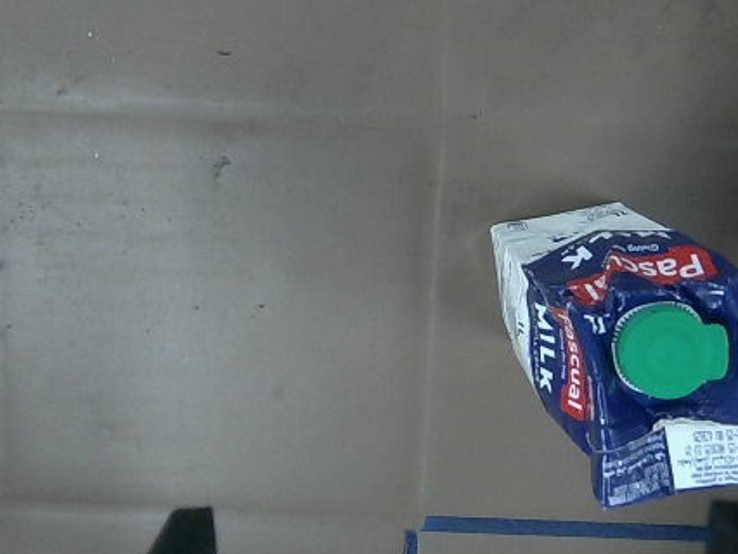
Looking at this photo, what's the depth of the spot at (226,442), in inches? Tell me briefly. 19.0 inches.
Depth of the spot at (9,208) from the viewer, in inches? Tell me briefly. Roughly 18.0 inches.
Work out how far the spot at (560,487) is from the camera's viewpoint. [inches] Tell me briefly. Roughly 19.0 inches.
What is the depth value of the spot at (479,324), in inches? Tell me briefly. Approximately 18.2 inches.
